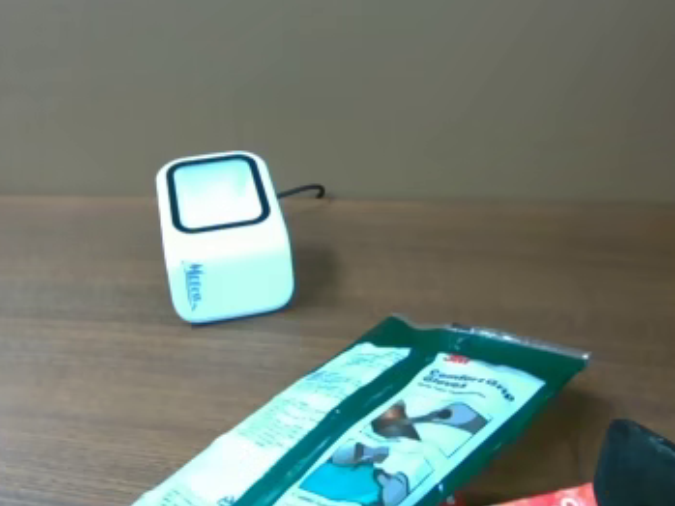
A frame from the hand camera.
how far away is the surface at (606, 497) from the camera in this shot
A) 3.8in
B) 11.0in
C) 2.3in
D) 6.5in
A
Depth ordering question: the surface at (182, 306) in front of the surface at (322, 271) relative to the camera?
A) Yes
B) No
A
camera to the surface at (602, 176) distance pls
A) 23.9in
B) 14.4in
A
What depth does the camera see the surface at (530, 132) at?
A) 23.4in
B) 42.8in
A
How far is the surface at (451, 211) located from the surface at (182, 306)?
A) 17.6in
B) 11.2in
B
